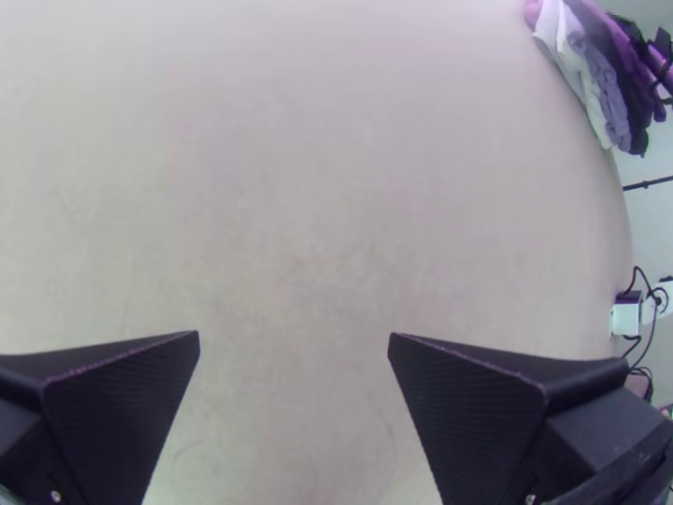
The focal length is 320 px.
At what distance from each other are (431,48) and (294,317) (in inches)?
9.94

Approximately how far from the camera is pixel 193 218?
14.1 centimetres

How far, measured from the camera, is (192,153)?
144 millimetres

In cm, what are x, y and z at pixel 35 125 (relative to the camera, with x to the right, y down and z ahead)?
(-15.6, -7.1, 10.5)

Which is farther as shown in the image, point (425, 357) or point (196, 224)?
point (196, 224)

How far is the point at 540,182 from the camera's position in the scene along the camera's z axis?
0.943 feet

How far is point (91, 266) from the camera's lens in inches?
4.61

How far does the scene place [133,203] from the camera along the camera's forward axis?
0.423ft

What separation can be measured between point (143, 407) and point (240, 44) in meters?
0.194

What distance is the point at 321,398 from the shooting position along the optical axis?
160mm

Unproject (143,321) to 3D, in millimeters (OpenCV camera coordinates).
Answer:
(-88, 32, 126)

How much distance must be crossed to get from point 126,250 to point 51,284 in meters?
0.044

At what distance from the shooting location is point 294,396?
0.154 metres

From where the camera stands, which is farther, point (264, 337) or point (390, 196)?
point (390, 196)

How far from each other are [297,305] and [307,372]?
0.036 metres

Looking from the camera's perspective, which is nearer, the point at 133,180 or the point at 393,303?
the point at 133,180

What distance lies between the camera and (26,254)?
0.332 ft

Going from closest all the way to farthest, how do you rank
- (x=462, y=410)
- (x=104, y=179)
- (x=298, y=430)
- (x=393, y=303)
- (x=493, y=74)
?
(x=462, y=410), (x=104, y=179), (x=298, y=430), (x=393, y=303), (x=493, y=74)

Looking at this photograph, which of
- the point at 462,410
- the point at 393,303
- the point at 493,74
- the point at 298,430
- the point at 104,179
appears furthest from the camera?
the point at 493,74

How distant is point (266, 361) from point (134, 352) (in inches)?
3.73

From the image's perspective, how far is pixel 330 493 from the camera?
0.514ft

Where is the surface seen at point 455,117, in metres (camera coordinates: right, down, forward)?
(0.099, -0.108, 0.233)

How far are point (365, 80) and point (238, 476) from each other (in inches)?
9.99
